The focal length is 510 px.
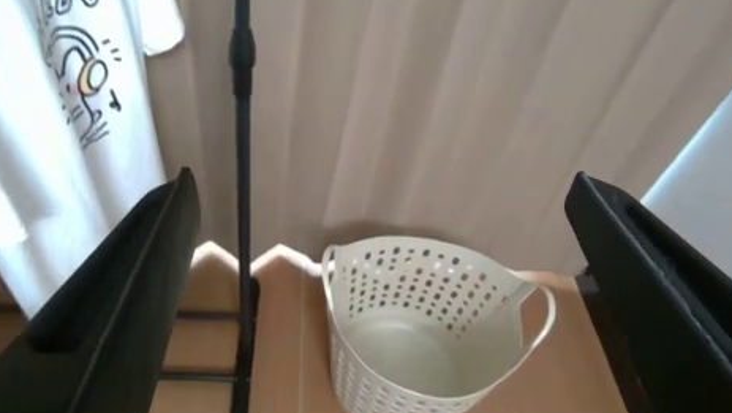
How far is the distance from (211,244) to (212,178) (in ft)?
0.801

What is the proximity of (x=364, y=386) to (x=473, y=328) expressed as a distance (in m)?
0.349

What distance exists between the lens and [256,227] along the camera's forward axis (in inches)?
50.44

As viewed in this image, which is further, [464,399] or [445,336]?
[445,336]

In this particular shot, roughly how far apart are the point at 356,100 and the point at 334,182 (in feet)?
0.752

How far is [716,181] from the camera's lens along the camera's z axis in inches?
43.30

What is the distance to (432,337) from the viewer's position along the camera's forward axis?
126.4 cm

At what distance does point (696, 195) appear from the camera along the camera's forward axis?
1148mm

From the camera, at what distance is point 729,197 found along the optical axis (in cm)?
107.1

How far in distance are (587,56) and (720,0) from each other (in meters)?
0.230

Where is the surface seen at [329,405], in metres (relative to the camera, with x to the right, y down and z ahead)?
(-0.081, 0.449, 1.137)

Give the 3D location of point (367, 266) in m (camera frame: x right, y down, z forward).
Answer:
(0.004, 0.131, 1.112)

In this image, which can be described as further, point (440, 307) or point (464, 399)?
point (440, 307)

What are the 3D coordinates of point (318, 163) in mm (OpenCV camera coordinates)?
(-105, -94, 1137)

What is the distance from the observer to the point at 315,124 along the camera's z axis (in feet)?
3.480

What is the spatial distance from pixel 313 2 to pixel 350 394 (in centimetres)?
73.2

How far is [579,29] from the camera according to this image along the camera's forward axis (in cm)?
94.3

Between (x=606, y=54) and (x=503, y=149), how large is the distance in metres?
0.269

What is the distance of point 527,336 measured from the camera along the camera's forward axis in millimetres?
969

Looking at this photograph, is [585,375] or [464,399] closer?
[464,399]

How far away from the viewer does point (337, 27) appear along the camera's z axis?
910 millimetres
